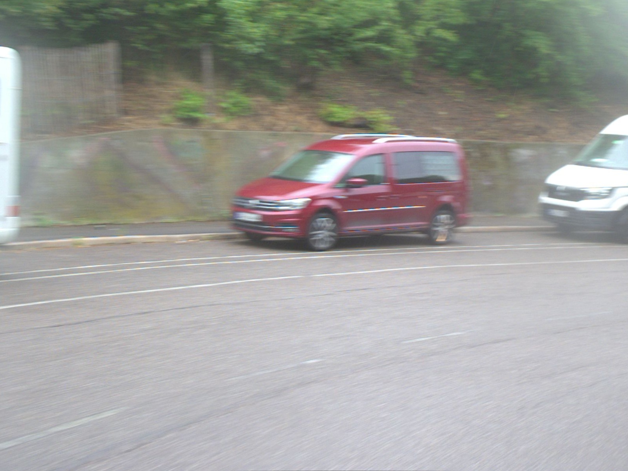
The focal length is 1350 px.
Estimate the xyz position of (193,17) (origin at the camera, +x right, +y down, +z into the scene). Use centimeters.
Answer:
(-239, -431, 2680)

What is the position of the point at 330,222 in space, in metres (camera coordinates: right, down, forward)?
(0.27, -0.21, 21.78)

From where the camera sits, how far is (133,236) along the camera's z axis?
21324 millimetres

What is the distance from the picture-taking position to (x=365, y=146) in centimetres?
2296

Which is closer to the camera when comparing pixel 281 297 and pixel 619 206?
pixel 281 297

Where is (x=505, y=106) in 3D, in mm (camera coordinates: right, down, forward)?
(4519, -3012, 31637)

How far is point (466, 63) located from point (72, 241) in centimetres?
1463

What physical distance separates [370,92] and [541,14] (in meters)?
4.98

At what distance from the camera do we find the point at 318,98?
93.8ft

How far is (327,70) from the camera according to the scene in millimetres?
28791

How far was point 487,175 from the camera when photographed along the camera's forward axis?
29.8 meters

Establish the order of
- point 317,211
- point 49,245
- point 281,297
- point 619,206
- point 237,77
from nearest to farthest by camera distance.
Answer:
point 281,297, point 49,245, point 317,211, point 619,206, point 237,77

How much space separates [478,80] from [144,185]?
1083 cm

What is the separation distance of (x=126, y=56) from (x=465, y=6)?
10296 mm

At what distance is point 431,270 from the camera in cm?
1989

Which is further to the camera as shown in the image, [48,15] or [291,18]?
[291,18]

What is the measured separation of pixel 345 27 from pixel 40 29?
6.22 metres

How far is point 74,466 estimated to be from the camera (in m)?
7.10

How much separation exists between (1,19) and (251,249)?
20.5 ft

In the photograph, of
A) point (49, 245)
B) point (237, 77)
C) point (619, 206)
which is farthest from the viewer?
point (237, 77)

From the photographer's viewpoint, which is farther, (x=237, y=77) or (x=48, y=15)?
(x=237, y=77)

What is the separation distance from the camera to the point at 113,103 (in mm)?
24888

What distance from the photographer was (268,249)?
848 inches
